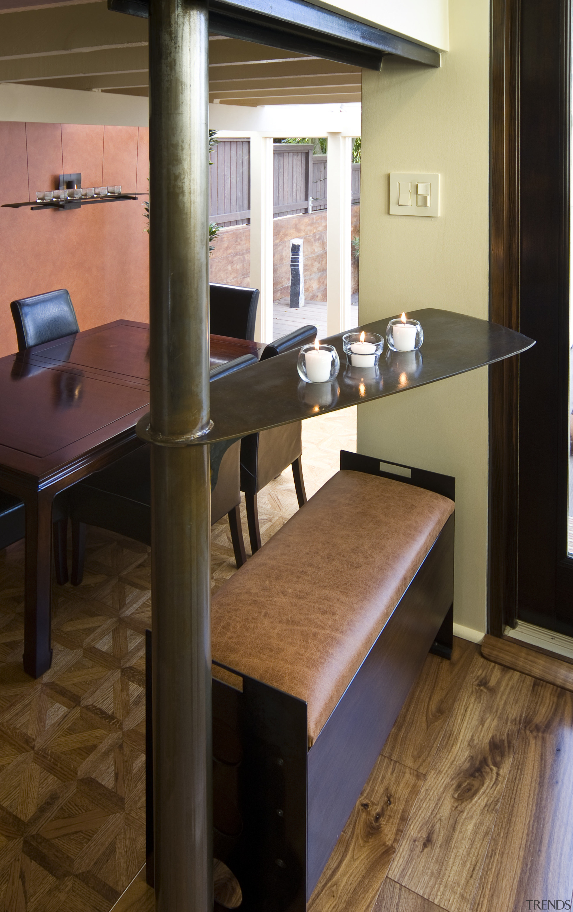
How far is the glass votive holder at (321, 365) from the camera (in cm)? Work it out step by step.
Endpoints: (297, 363), (339, 363)
Real size ≈ 7.4 cm
Apparent size = 339 - 297 = 42 px
Focal length ≈ 720 px
Distance from the camera = focal length · real size / apparent size = 720 · 7.4 / 42 = 126.9 cm
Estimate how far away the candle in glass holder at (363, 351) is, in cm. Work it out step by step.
Endpoints: (363, 331), (363, 367)
Real size ≈ 6.8 cm
Apparent size = 367 - 331 = 36 px
Distance from the camera = focal length · real size / apparent size = 720 · 6.8 / 36 = 136.0 cm
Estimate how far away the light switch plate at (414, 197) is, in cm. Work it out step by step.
Endpoints: (389, 194), (439, 194)
Real size ≈ 13.3 cm
Apparent size = 439 - 389 = 50 px
Distance from the camera = focal length · real size / apparent size = 720 · 13.3 / 50 = 191.5 cm
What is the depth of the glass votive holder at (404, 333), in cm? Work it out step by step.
Endpoints: (385, 333), (423, 333)
Real size ≈ 7.5 cm
Apparent size = 423 - 385 = 38 px
Distance from the camera = focal length · real size / apparent size = 720 · 7.5 / 38 = 142.1 cm
